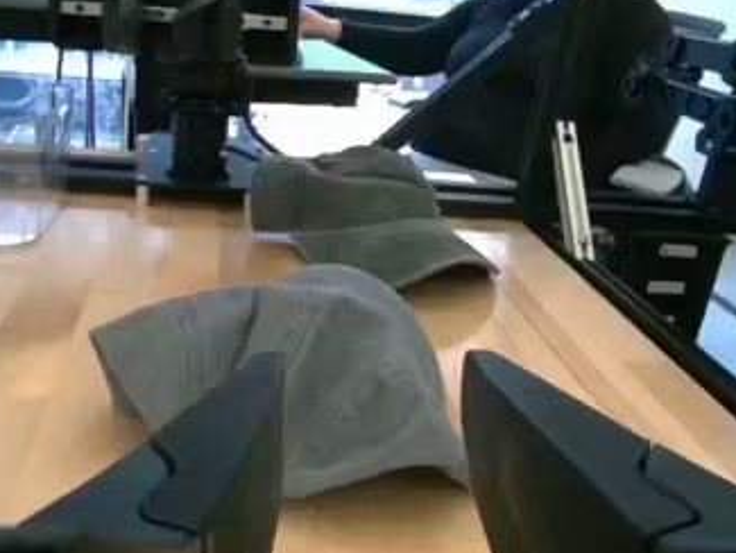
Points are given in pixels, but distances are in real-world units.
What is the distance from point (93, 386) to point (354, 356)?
15.7 centimetres

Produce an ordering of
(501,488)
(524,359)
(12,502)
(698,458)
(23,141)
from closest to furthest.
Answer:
(501,488) → (12,502) → (698,458) → (524,359) → (23,141)

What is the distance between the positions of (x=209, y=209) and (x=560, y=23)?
0.395m

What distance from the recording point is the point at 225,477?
0.066 meters

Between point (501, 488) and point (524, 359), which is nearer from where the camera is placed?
point (501, 488)

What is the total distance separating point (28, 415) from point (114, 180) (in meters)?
0.389

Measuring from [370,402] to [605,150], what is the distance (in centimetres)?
127.2

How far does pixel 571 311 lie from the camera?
24.08 inches

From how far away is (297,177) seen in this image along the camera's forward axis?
25.98 inches

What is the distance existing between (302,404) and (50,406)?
14.4cm

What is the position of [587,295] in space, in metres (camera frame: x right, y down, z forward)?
(0.187, 0.016, 0.649)

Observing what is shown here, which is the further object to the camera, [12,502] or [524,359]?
[524,359]

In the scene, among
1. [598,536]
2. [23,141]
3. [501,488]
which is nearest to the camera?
[598,536]

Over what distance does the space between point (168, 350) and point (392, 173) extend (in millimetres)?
373

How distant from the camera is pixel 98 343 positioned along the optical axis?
0.360 m

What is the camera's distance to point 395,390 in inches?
14.52

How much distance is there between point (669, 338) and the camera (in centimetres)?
57.8

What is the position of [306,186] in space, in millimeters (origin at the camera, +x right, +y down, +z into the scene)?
(-57, -81, 659)

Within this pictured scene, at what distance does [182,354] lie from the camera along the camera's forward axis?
0.361 m

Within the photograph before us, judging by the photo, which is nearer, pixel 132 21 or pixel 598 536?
pixel 598 536

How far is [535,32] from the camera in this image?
0.738m

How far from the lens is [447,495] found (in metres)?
0.377

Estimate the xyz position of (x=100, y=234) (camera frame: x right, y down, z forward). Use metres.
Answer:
(-0.237, -0.037, 0.631)
